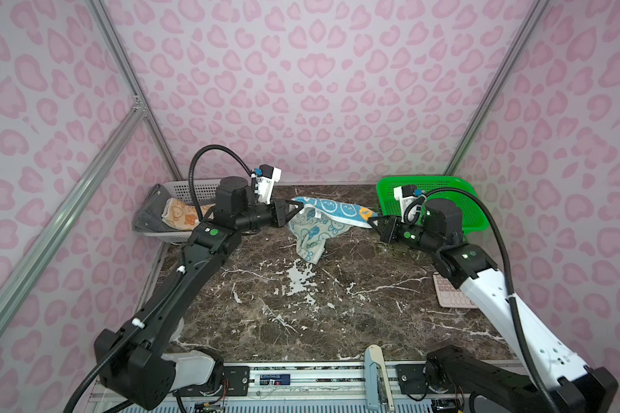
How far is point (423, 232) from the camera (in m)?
0.607
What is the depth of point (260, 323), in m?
0.851
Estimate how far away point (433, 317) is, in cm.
85.9
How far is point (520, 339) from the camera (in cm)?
41.1
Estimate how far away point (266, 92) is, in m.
0.957
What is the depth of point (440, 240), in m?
0.552
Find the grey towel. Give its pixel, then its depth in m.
(149, 217), 0.948 m
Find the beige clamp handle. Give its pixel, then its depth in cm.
(376, 354), 76.4 cm
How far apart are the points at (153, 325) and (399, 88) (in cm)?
97.9
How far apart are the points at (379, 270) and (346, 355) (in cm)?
30.5
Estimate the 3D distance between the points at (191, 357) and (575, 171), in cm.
101.2
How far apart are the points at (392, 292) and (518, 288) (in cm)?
39.0
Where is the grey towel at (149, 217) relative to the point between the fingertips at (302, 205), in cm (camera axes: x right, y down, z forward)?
-52.6, 4.0, 24.5
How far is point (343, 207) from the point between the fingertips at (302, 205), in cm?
11.3
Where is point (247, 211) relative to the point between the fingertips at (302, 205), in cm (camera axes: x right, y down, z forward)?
-12.1, 1.4, -9.6
